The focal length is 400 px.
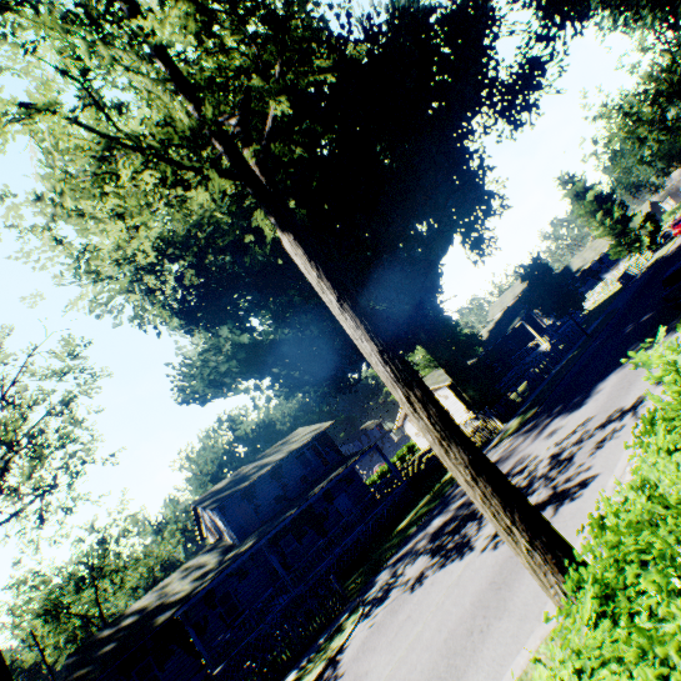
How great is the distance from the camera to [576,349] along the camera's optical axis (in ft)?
98.6

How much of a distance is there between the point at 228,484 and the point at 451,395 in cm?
2235

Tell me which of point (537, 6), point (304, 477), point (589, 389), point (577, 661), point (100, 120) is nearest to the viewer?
point (577, 661)

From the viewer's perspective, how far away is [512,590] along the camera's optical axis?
8.73 meters

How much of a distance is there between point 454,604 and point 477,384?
19385 millimetres

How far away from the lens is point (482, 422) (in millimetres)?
25300

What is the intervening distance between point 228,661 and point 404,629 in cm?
1404

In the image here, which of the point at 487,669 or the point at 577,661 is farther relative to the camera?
the point at 487,669

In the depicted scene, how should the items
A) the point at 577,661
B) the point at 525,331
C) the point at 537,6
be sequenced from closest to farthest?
the point at 577,661
the point at 537,6
the point at 525,331

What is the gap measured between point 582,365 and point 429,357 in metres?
22.8

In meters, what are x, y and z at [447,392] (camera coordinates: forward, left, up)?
(40.40, -10.88, -5.23)

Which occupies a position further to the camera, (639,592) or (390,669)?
(390,669)

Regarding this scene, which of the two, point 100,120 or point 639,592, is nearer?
point 639,592

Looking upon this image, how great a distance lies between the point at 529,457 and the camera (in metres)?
16.0

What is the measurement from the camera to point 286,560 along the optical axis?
92.3ft

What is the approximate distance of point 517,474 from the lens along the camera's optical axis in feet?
50.2

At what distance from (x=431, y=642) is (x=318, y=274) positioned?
8.86m

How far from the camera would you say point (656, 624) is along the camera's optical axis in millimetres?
2597

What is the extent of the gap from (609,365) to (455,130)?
20.4m

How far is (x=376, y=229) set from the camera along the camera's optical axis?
2639 cm

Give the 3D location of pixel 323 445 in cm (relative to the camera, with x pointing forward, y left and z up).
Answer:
(3355, 144, -864)

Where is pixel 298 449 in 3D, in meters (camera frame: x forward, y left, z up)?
(31.40, 3.28, -8.36)

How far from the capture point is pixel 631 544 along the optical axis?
3258mm
